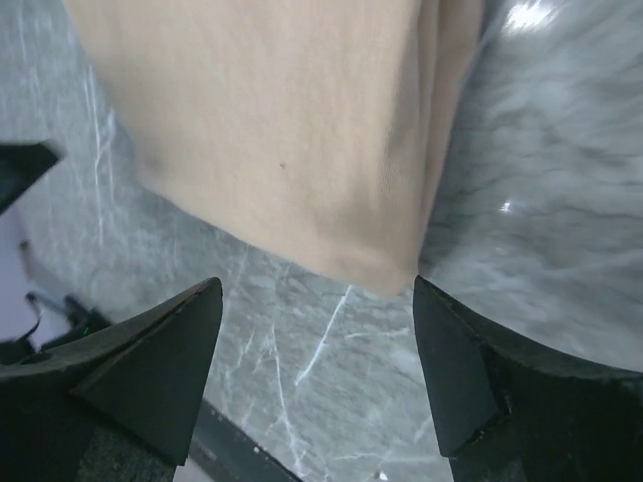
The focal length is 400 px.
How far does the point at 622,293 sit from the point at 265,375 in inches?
9.54

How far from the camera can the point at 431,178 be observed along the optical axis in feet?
0.527

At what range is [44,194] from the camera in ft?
1.672

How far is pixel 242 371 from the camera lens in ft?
1.073

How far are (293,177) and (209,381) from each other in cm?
26.8

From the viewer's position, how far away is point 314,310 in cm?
24.3

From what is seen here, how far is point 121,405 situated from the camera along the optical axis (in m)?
0.078

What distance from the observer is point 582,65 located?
4.84 inches

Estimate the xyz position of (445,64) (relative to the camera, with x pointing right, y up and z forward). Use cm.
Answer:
(4.4, 6.6, 14.8)

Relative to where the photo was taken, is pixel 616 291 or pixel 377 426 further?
pixel 377 426

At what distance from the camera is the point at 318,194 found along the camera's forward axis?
18.0 cm

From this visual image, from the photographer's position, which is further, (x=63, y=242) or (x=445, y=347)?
(x=63, y=242)

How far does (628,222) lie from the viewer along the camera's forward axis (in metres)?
0.129

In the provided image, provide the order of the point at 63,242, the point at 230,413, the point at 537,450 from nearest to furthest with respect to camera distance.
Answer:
the point at 537,450
the point at 230,413
the point at 63,242

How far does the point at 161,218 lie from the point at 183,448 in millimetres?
252

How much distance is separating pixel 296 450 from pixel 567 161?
28.6 cm

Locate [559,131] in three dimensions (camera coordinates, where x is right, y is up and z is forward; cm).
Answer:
(7.8, 3.7, 13.2)
